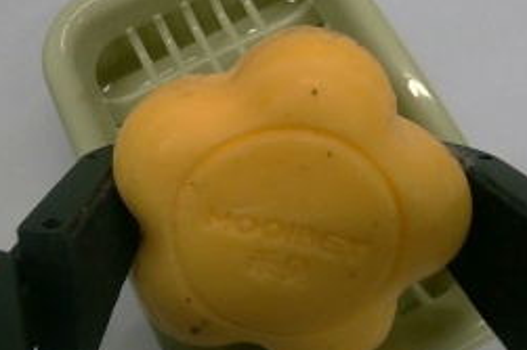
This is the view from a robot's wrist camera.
In the real world, how wide is the orange flower-shaped soap? A rough figure will do.
Answer:
52 mm
How far does the pale green slatted soap dish lie from the point of view of this shot? A rough figure will do.
Answer:
137 mm
